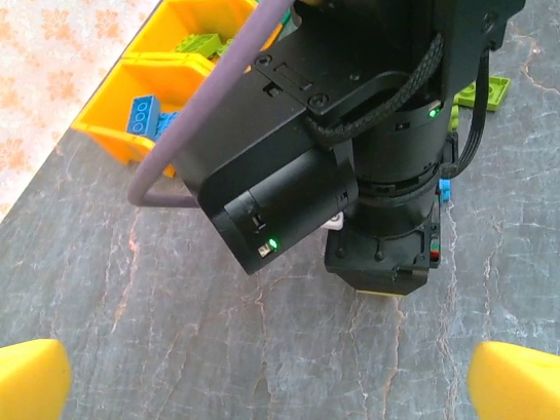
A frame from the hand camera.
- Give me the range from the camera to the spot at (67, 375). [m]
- The camera is 0.093 m from the spot at (67, 375).
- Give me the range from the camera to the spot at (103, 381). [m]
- The camera is 0.394 m from the spot at (103, 381).
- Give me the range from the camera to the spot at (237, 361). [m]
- The camera is 0.355 m from the spot at (237, 361).
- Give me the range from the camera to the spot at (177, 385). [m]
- The camera is 0.364 m from the spot at (177, 385).
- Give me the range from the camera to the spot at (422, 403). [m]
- The camera is 0.293 m from the spot at (422, 403).
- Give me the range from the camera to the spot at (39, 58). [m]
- The camera is 0.618 m from the spot at (39, 58).
